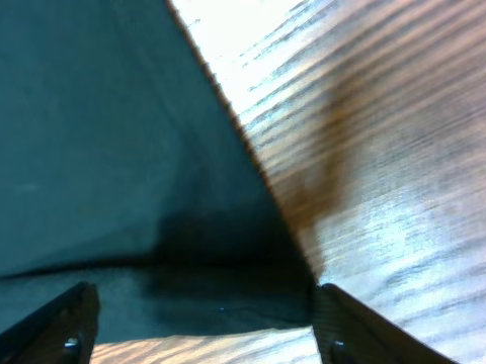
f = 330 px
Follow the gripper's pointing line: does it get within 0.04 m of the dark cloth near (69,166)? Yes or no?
no
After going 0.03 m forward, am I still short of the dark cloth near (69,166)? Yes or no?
yes
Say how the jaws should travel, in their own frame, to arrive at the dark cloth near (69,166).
0.054 m left; 0.022 m up; 0.050 m forward
